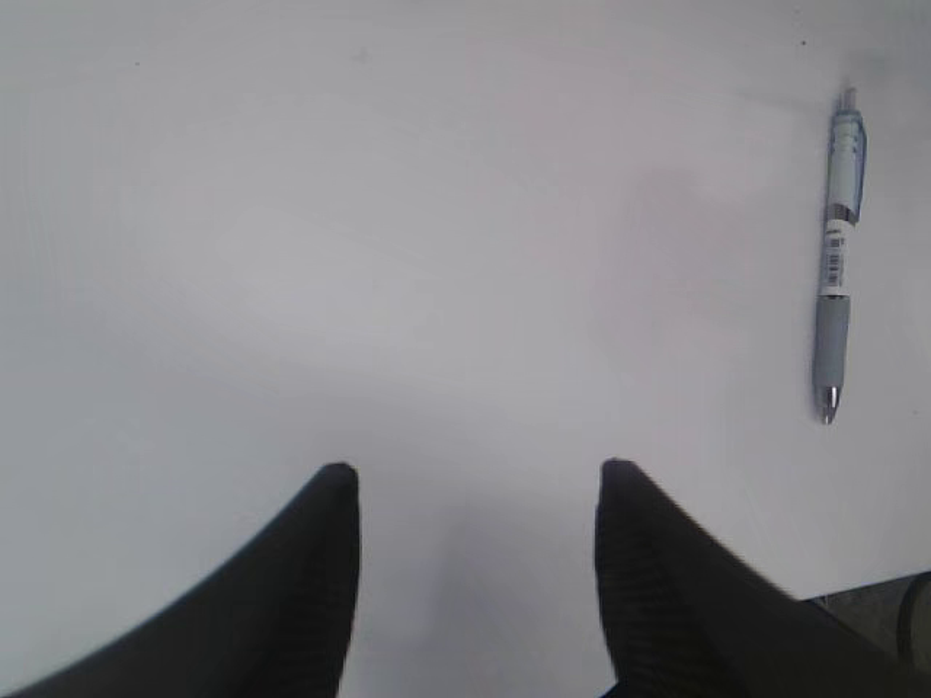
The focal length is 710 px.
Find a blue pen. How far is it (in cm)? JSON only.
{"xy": [835, 263], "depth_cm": 31.0}
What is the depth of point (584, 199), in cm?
30.8
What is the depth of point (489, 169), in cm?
30.5
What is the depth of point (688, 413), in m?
0.306
